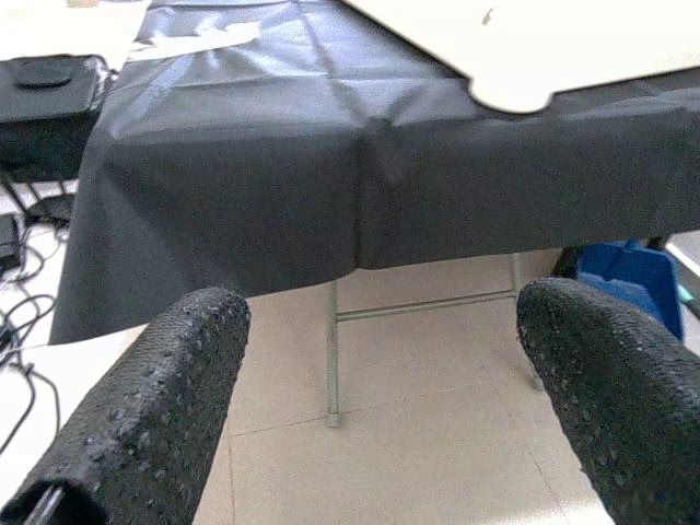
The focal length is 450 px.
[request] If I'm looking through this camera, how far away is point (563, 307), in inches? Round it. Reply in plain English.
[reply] In this image, the depth of point (563, 307) is roughly 3 inches.
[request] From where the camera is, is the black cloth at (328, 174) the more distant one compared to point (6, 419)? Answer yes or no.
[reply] no
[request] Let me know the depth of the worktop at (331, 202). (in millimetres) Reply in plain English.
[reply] The worktop at (331, 202) lies at roughly 279 millimetres from the camera.
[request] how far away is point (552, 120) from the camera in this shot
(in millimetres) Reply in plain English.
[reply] The z-distance from the camera to point (552, 120) is 281 millimetres.
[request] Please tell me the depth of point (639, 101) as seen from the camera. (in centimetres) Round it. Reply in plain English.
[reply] In this image, the depth of point (639, 101) is roughly 30 centimetres.
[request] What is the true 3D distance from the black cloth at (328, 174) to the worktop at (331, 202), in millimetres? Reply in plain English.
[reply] In the real scene, the black cloth at (328, 174) and the worktop at (331, 202) are separated by 19 millimetres, point to point.
